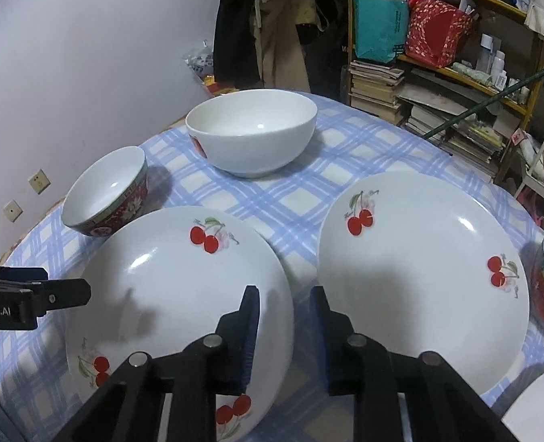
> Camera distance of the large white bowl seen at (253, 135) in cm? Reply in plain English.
Roughly 19 cm from the viewpoint.
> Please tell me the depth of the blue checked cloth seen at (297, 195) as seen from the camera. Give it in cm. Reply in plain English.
23 cm, roughly.
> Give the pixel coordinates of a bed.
I can't find the bed in this picture.
